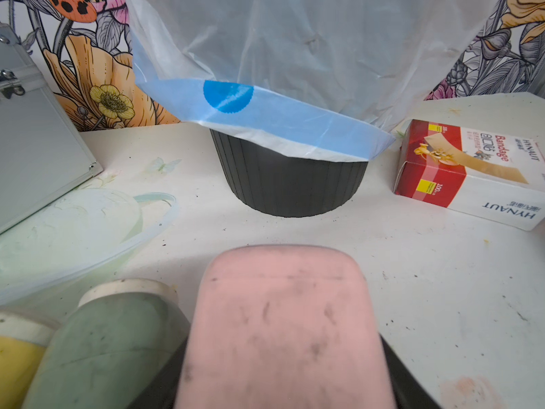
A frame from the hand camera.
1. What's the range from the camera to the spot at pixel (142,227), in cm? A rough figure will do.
26 cm
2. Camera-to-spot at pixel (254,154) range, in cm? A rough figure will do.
20 cm
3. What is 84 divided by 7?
84 divided by 7 is 12.
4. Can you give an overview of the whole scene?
A white, slightly stained surface holds a dark ribbed container covered by a whitish plastic bag with a blue edge, and a red and white box lies to its right. A worn pink object is at the front, with green and yellow items at the lower left and a grey case-like object above them. Behind everything is a colourful wall covering with flowers and a ladybird-like pattern.
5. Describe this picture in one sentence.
A worn pink object is in front of a dark ribbed container draped with a plastic bag on a white surface, with a red and white box to the right.
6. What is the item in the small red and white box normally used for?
Bandages are normally used to cover and protect small cuts or wounds.
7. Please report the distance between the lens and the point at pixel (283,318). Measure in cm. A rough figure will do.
6 cm
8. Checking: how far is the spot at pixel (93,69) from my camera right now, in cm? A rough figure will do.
37 cm
